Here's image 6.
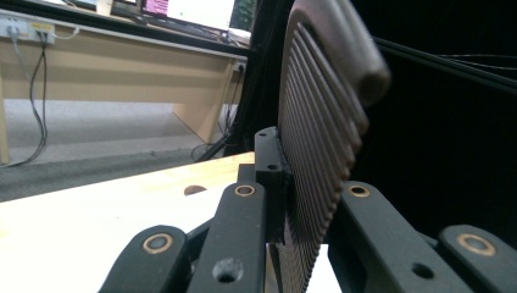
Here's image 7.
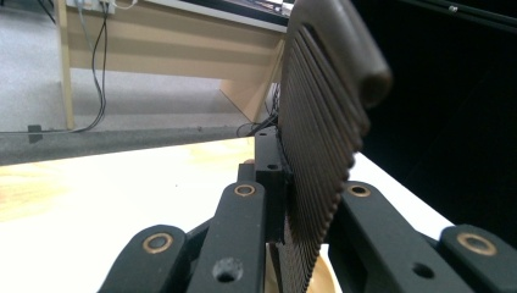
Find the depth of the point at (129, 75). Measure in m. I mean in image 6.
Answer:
1.43 m
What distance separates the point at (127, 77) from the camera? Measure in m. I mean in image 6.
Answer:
1.43 m
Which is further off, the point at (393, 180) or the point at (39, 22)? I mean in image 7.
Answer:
the point at (39, 22)
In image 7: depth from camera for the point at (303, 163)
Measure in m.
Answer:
0.08 m
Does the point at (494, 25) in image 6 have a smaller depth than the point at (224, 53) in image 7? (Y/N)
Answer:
Y
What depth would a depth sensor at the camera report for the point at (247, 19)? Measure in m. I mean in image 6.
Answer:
2.17 m
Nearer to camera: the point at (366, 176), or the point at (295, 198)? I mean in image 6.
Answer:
the point at (295, 198)
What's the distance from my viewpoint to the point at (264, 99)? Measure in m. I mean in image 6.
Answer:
1.51 m
